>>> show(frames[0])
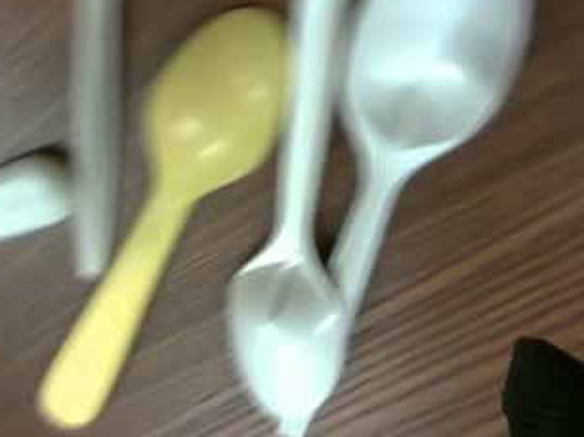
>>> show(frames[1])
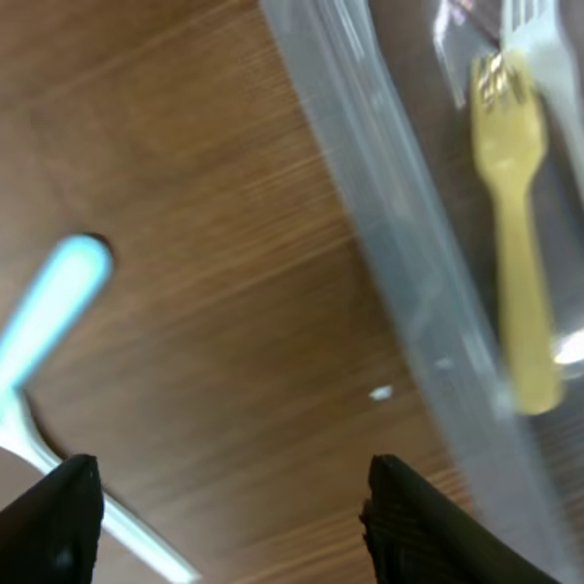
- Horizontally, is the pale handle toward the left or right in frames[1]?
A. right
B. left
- A.
